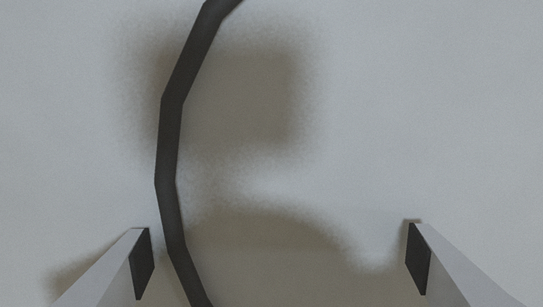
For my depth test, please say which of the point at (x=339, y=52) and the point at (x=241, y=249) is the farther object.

the point at (x=241, y=249)

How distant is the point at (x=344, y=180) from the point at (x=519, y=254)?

~0.070 m

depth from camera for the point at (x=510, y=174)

~0.129 m

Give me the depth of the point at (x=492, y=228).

~0.137 m

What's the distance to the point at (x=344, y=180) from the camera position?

~0.128 m

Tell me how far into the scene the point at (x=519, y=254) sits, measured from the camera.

~0.141 m

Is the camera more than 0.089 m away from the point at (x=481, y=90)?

yep

